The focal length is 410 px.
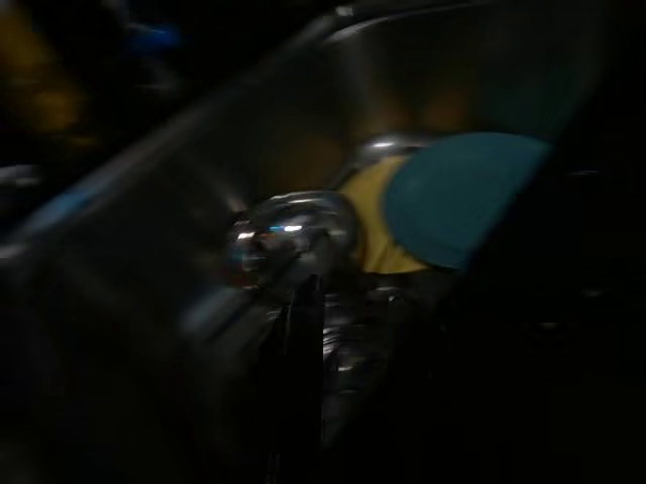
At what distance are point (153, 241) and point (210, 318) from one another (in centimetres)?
10.8

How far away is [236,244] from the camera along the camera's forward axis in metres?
0.478

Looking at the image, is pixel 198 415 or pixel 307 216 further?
pixel 307 216

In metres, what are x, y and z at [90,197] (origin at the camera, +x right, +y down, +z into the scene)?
(-0.242, -0.042, 0.415)

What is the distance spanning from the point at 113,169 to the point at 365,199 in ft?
1.006

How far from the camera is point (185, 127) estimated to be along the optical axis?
0.465 meters

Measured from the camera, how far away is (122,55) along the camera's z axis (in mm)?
497

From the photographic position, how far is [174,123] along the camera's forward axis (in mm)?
464

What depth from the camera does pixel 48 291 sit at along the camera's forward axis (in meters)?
0.343

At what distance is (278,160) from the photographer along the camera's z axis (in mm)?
546

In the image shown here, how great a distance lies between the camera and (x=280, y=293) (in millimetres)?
441

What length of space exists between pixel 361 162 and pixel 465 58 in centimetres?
19.8

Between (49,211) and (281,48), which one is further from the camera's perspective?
(281,48)

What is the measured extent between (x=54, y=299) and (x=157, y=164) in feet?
0.577

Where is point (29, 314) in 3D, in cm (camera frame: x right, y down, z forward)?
(-22.2, 5.7, 30.2)

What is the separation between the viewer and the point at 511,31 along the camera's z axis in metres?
0.440

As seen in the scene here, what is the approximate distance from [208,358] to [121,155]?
0.237 m

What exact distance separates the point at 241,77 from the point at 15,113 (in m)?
0.243

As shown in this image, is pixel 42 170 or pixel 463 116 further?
pixel 463 116

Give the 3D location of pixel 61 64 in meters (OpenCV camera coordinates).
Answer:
(-0.282, -0.185, 0.430)

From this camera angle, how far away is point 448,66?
511mm
